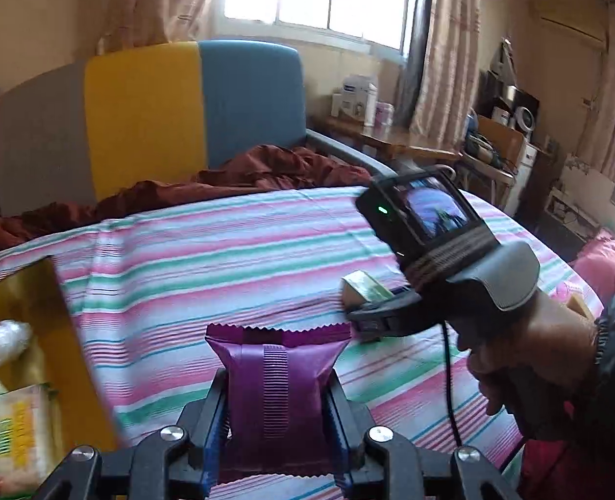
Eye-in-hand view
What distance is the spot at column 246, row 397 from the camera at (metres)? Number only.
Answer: 0.083
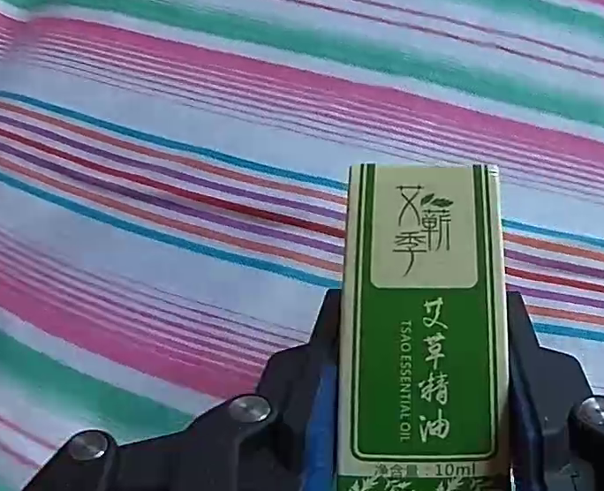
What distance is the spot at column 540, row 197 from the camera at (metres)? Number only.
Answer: 0.160
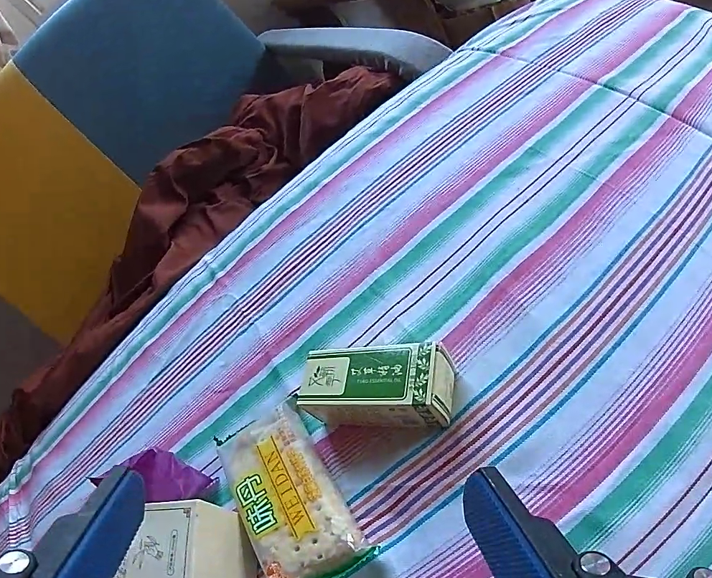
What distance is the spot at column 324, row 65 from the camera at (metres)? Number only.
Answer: 0.632
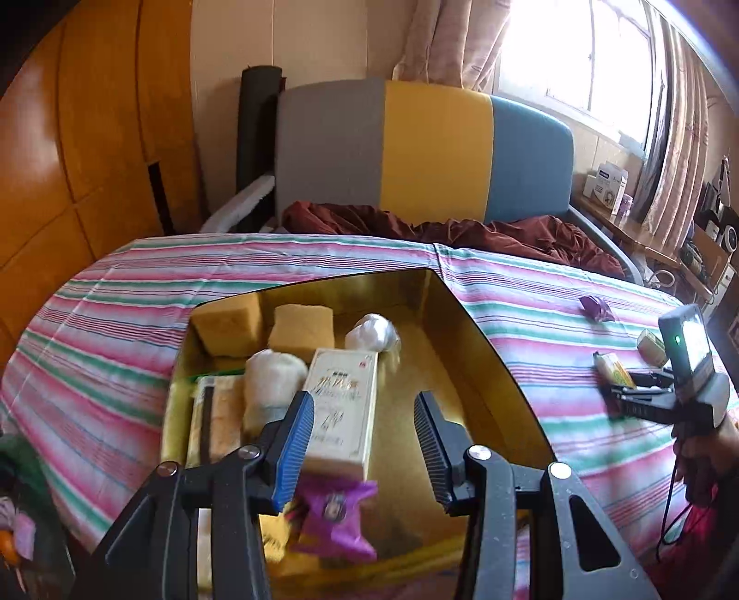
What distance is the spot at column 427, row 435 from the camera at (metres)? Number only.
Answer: 0.094
